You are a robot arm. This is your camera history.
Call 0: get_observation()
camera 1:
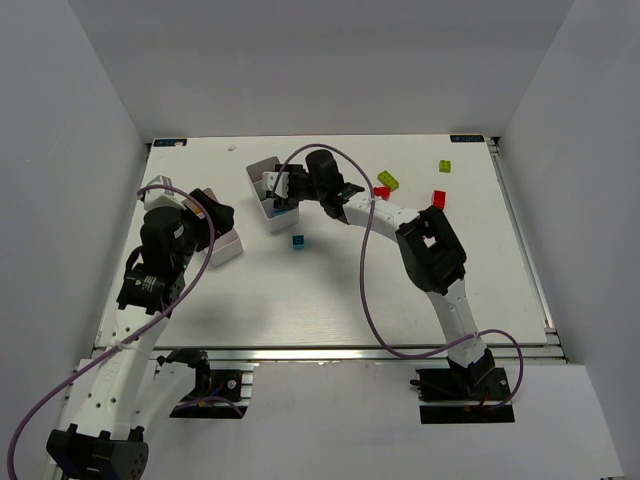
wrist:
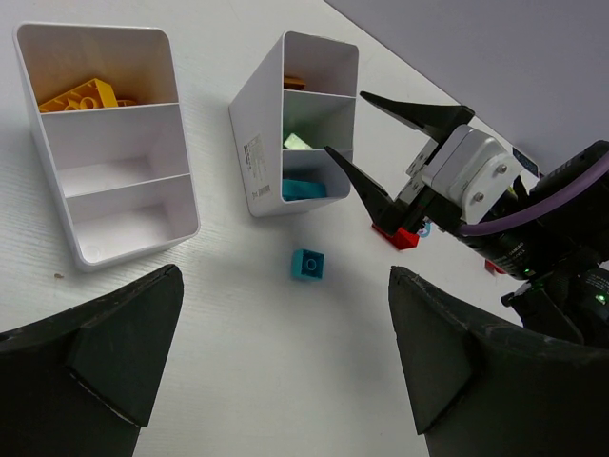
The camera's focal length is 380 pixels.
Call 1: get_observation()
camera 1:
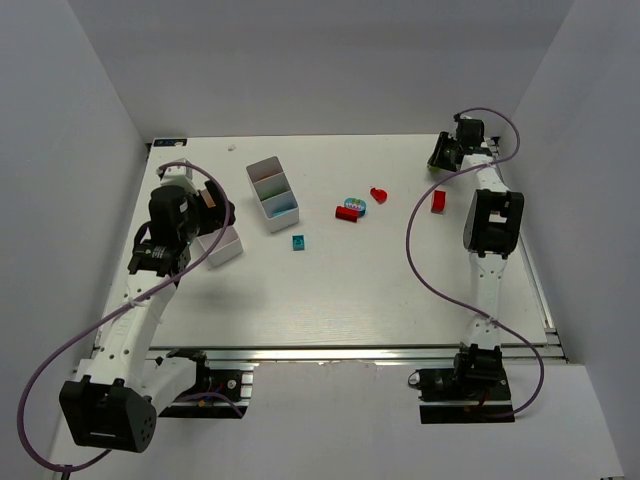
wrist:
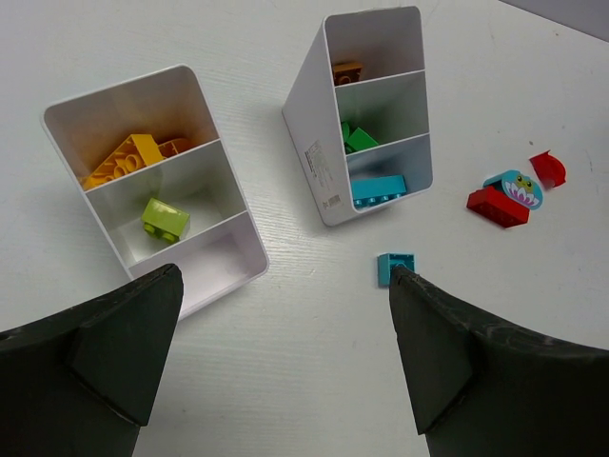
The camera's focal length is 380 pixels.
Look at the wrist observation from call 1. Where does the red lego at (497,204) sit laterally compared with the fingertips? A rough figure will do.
Approximately 235 millimeters right.
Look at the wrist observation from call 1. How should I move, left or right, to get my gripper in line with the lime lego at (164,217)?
For the lime lego at (164,217), it's left.
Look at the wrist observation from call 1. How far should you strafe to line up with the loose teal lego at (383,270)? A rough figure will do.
Just about 95 millimeters right.
